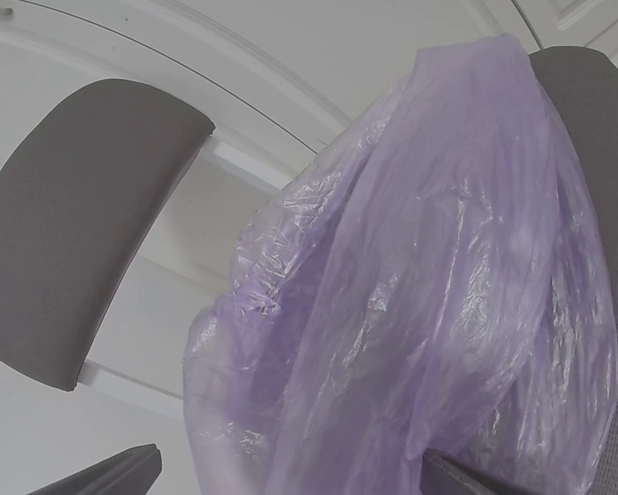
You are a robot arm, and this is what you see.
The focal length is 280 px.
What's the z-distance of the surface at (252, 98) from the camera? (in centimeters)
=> 40.4
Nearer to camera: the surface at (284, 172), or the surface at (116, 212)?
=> surface at (116, 212)
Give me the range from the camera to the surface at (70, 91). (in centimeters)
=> 34.3
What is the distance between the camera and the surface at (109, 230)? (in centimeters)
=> 26.3
